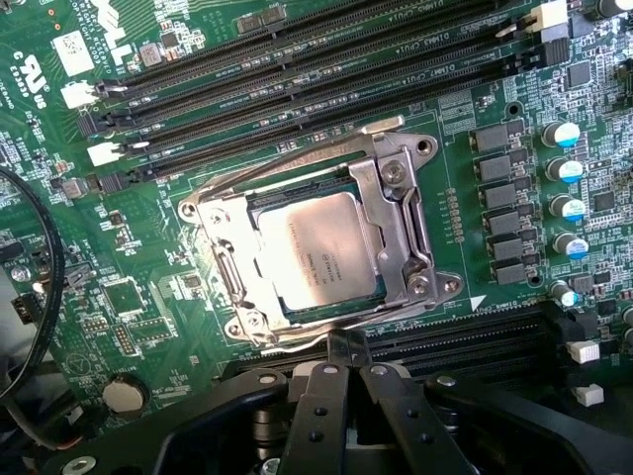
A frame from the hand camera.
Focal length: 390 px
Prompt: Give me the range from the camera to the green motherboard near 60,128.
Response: Roughly 0.151 metres.

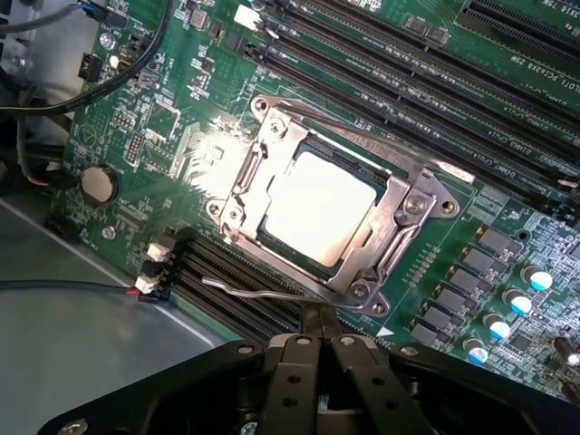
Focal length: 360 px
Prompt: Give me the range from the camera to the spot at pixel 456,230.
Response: Roughly 0.153 metres.

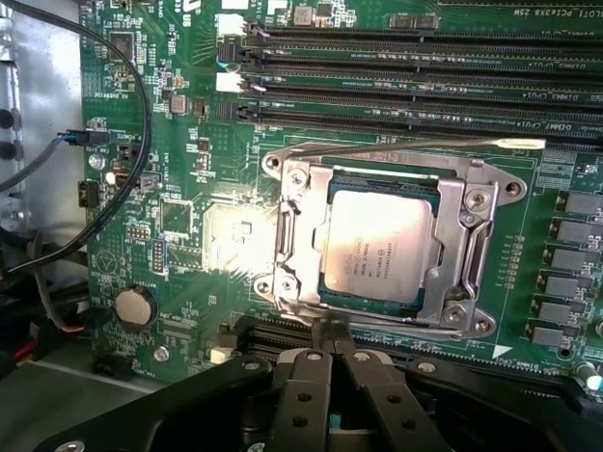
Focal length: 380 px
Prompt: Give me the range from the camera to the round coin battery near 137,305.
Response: Roughly 0.186 metres.

